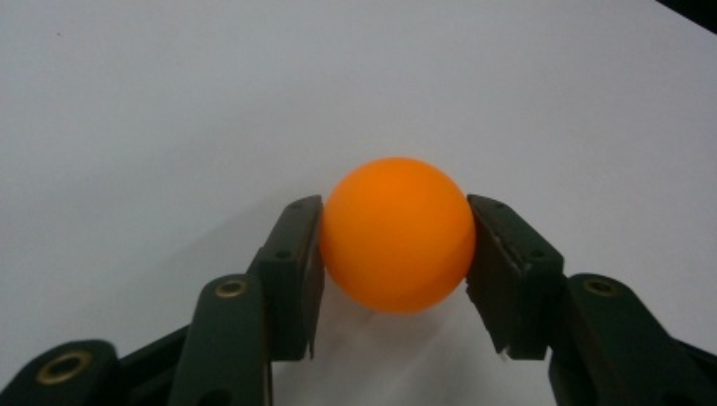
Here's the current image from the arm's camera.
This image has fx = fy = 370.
What gripper opening do I need for the orange ball, in centimeters?
About 3.2 centimetres.
How far is the orange ball from where the picture was taken, in centimeters?
About 6.9 centimetres.
